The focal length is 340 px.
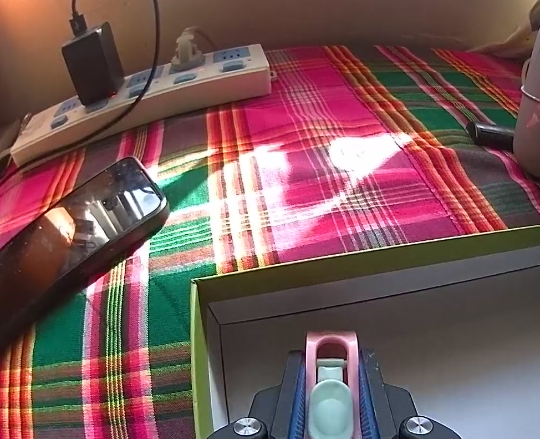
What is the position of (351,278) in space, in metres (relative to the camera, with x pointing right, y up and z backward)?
(0.031, -0.022, -0.125)

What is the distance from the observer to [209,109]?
0.272 m

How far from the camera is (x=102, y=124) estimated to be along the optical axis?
0.868ft

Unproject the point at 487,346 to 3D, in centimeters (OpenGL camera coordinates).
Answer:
(9.1, -5.2, -11.6)

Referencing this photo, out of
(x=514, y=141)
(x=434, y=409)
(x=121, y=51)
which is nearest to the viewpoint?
(x=434, y=409)

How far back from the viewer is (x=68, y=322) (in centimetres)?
15.1

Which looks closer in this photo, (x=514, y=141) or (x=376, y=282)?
(x=376, y=282)

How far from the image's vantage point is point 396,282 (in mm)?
130

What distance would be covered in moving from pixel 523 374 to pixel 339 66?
308 mm

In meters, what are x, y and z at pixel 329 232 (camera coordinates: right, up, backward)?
(0.030, -0.006, -0.169)

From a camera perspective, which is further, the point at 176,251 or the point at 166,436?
the point at 176,251

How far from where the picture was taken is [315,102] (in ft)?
0.865

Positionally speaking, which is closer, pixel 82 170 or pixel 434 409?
pixel 434 409

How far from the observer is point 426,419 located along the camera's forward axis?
6.7 centimetres

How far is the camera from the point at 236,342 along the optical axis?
5.26 inches

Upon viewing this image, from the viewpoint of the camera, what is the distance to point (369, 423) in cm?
7.1

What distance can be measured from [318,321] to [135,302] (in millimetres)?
89

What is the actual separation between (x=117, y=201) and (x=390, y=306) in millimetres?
161

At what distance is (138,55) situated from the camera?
37.4 centimetres

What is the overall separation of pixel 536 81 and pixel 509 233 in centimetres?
11.6

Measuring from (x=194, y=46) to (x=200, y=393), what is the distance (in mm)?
291

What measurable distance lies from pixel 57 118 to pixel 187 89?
13.1 centimetres

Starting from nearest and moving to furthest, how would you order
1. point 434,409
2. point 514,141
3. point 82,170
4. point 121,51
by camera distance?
1. point 434,409
2. point 514,141
3. point 82,170
4. point 121,51
